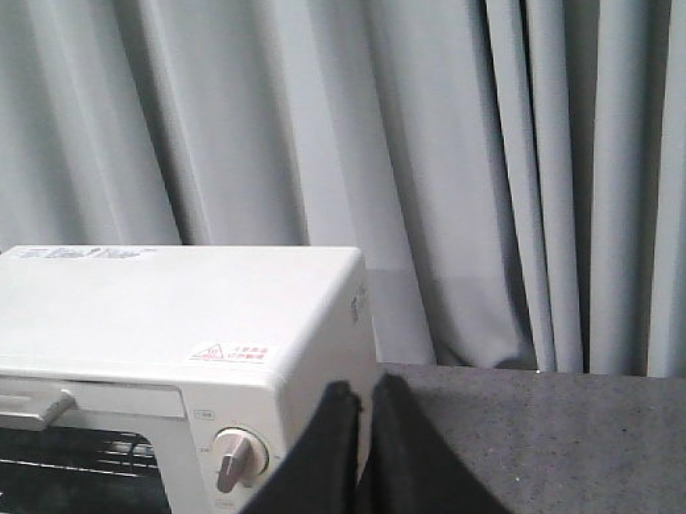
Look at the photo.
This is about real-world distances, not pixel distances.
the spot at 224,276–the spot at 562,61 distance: 36 cm
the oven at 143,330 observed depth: 46 cm
